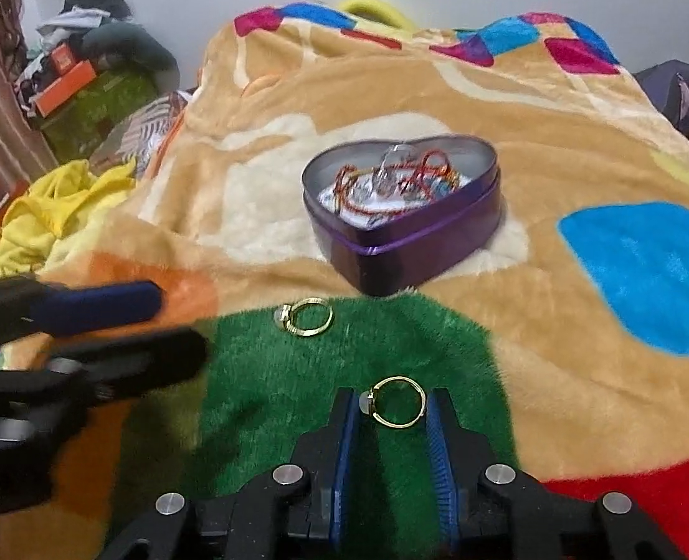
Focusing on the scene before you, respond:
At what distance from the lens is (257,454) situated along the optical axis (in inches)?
4.85

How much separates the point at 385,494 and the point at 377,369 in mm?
46

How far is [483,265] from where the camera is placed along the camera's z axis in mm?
159

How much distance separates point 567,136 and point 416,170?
0.406 ft

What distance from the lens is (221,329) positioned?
0.172 meters

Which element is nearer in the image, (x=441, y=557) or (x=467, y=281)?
(x=441, y=557)

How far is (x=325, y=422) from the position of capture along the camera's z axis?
12.6cm

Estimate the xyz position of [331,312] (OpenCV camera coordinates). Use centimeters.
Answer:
(-0.6, 1.3, 16.1)

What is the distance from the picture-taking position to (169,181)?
27.8 cm

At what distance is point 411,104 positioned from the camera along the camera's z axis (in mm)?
267

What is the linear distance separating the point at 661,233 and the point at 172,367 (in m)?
0.222

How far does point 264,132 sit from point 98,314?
0.221 metres

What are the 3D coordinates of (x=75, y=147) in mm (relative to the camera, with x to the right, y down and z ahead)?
(-1235, -615, 1363)

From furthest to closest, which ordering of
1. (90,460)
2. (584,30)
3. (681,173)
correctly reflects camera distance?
1. (584,30)
2. (681,173)
3. (90,460)

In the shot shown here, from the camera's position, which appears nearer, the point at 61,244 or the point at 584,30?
the point at 61,244

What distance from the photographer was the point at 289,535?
62mm

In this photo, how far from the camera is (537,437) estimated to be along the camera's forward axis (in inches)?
3.87

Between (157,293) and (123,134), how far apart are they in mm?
1182

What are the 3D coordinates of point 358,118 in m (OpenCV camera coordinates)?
(0.008, -0.122, 0.274)

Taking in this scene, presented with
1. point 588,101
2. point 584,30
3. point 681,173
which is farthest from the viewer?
point 584,30

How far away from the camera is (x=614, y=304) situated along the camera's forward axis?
0.126 metres

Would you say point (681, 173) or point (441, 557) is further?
point (681, 173)

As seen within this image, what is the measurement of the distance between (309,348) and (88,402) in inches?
3.54
